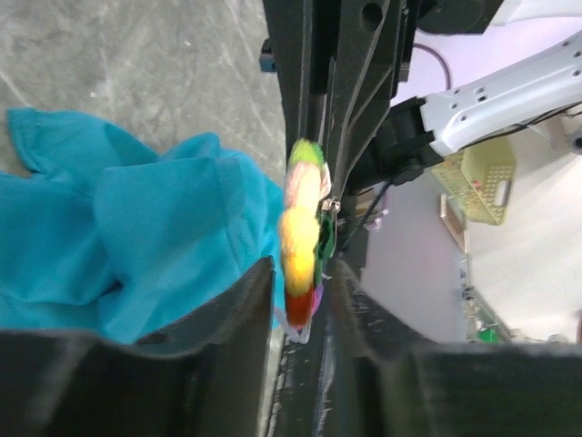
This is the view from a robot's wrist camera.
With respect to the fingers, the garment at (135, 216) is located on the left.
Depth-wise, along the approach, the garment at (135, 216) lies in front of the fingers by 4.3 cm.
